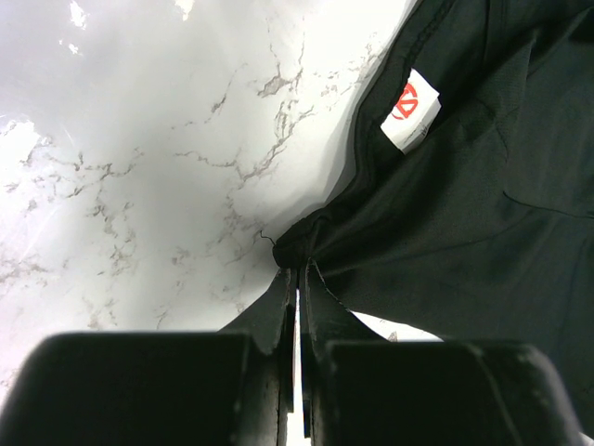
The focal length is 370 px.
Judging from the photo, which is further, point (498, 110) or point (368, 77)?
point (498, 110)

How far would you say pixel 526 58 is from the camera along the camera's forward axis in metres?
0.185

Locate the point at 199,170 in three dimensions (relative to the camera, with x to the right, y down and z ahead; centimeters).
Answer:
(-3.6, -1.9, 12.5)

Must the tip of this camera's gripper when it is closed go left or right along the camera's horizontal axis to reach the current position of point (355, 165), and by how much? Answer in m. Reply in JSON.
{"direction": "right", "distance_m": 0.025}

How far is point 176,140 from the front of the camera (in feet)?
0.392

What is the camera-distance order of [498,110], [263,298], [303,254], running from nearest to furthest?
[263,298], [303,254], [498,110]

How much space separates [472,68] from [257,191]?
0.123m

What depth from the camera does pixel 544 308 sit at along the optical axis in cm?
25.5

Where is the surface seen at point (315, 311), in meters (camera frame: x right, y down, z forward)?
(0.003, 0.022, 0.092)

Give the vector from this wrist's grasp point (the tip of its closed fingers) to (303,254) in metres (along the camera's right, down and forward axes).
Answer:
(0.002, -0.007, -0.001)

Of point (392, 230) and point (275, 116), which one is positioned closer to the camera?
point (275, 116)

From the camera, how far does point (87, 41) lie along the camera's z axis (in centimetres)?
10.2

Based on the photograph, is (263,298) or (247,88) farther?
(247,88)

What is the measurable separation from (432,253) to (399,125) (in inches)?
2.74

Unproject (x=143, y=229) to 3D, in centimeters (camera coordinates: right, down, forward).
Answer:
(-5.3, 0.2, 12.1)

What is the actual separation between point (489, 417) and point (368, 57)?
14.5 cm

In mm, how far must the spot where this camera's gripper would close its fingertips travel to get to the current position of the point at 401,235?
51

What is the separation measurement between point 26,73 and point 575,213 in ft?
0.987

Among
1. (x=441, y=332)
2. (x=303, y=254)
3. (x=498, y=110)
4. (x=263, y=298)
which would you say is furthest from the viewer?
(x=441, y=332)

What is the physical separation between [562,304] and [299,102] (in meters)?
0.258

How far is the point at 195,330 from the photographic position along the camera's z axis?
13.9 cm

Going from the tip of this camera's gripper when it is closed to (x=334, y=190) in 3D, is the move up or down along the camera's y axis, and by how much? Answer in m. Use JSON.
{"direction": "up", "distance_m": 0.033}

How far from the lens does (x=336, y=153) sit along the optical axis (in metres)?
0.151

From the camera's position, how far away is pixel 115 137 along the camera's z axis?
0.111m

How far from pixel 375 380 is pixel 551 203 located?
0.819 ft

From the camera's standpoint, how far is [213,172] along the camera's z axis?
128 millimetres

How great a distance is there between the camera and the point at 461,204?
0.581ft
